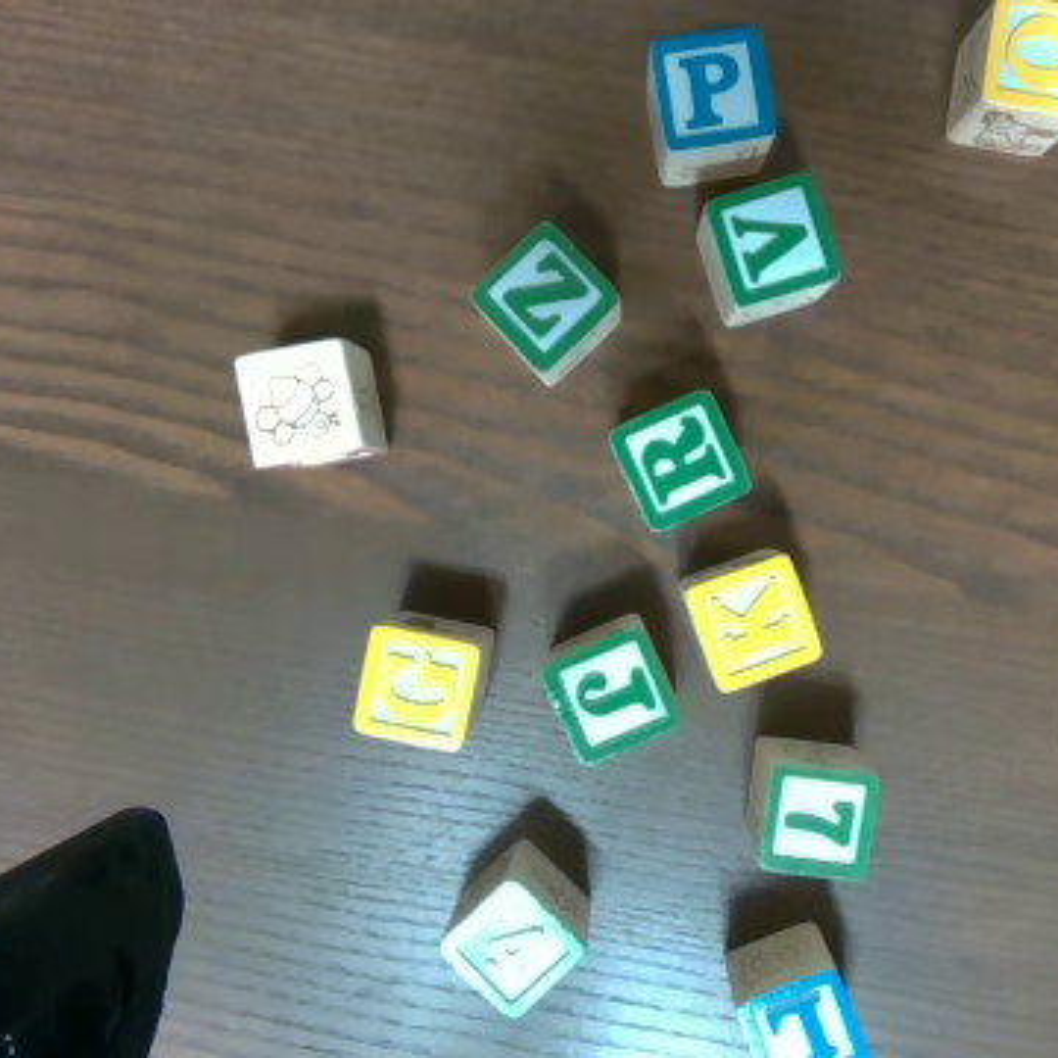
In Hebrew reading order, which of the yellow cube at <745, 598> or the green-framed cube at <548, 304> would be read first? the yellow cube
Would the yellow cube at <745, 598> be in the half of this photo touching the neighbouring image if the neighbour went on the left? no
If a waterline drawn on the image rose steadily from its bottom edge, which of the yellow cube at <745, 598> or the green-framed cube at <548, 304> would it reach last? the green-framed cube
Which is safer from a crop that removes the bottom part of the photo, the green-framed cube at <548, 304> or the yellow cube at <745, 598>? the green-framed cube
